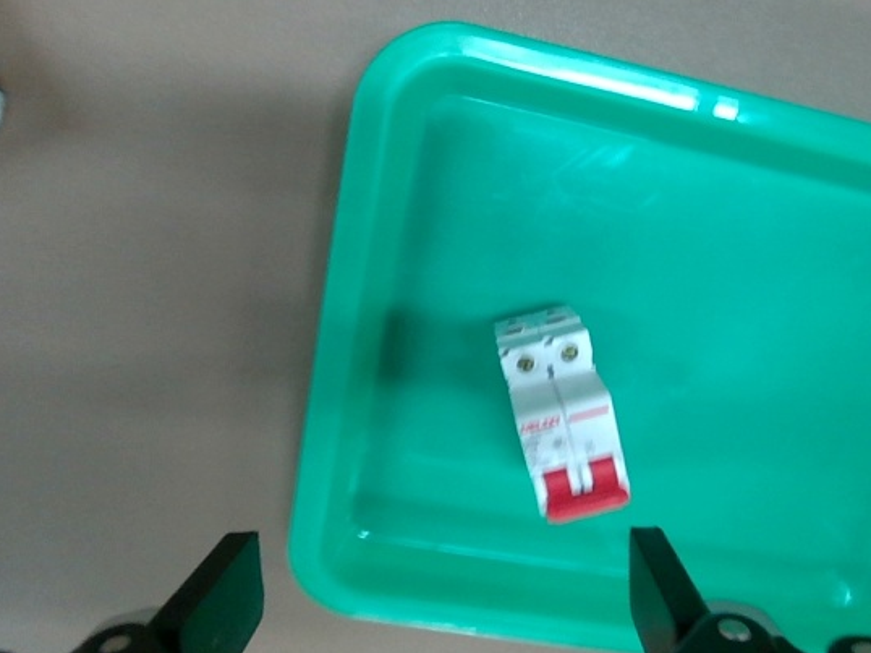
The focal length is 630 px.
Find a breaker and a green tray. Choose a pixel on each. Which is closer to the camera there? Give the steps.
Breaker: pixel (559, 431), depth ≈ 22.8 cm
Green tray: pixel (452, 166), depth ≈ 26.0 cm
Comparison: 22.8 < 26.0
Closer to the camera: breaker
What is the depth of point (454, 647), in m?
0.340
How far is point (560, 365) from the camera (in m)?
0.243
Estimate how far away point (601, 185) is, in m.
0.266
